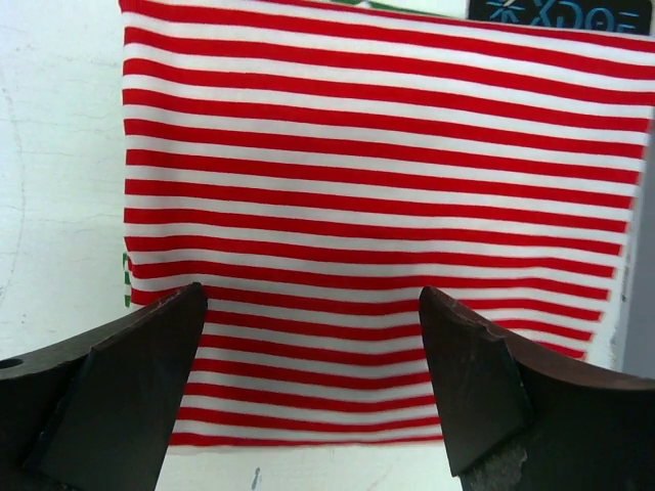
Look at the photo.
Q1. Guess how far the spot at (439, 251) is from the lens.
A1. ~201 mm.

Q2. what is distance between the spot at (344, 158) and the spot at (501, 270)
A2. ~101 mm.

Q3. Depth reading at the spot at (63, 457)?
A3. ~72 mm.

